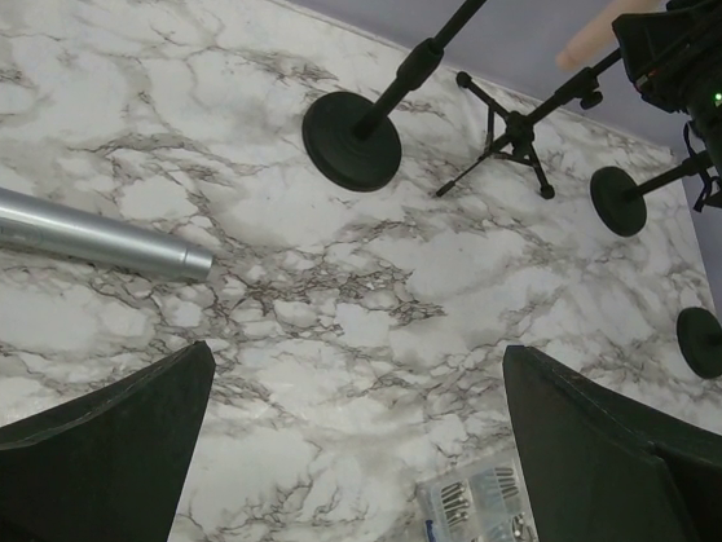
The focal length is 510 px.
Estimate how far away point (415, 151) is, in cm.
57.4
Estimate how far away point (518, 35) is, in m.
0.62
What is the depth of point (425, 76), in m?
0.43
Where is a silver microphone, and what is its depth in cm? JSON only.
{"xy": [0, 215], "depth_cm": 32.3}
